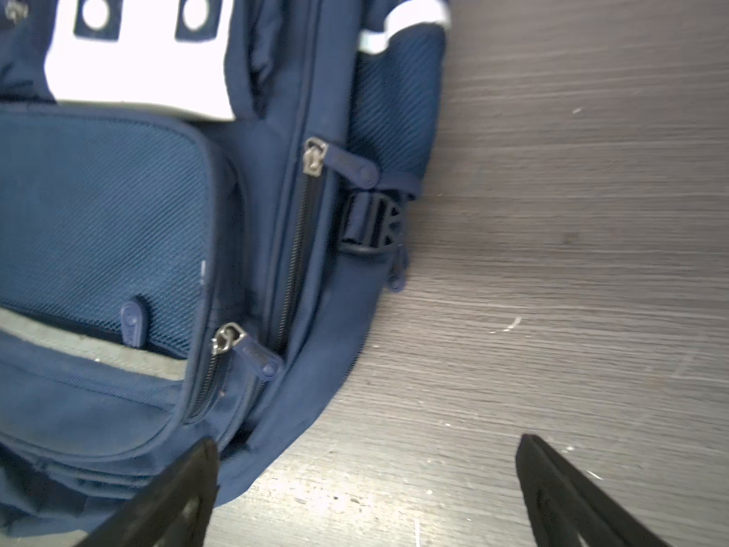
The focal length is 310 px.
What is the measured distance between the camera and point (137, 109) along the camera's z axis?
158mm

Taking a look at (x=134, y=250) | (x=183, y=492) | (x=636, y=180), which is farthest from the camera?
(x=636, y=180)

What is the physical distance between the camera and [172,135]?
14.2 cm

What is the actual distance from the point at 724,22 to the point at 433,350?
0.25 metres

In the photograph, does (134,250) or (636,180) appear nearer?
(134,250)

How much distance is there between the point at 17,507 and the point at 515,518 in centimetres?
29.6

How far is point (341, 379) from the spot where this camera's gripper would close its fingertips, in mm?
82

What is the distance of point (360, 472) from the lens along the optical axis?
0.662 feet

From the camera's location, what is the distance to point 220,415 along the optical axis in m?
0.17

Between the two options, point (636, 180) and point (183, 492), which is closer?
point (183, 492)

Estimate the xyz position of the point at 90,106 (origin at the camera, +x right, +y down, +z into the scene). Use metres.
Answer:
(-0.144, -0.083, 0.166)

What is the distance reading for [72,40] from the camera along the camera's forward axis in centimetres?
16.4

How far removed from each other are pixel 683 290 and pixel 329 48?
0.758 feet

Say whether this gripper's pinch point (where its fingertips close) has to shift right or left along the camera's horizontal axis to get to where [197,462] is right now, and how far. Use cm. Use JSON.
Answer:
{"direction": "left", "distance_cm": 4.6}

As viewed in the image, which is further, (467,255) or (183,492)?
(467,255)

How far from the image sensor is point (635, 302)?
6.87 inches

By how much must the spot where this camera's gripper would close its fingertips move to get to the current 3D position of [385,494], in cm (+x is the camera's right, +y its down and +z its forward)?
(1.2, 8.3, 10.3)

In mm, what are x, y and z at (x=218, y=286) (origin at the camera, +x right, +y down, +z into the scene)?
(-66, 6, 140)

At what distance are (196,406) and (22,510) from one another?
0.15m

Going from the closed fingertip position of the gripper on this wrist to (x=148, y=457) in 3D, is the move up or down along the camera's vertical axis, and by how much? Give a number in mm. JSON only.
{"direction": "down", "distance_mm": 39}

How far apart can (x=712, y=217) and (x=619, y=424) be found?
123 millimetres

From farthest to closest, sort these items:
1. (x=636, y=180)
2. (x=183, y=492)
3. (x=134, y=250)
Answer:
(x=636, y=180), (x=134, y=250), (x=183, y=492)

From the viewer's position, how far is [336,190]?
0.534 ft

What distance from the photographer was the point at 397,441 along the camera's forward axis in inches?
7.80

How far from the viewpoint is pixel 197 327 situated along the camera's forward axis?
137 millimetres

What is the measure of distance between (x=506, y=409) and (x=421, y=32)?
20.2 centimetres

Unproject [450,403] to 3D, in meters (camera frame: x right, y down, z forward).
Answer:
(0.055, 0.077, 0.193)
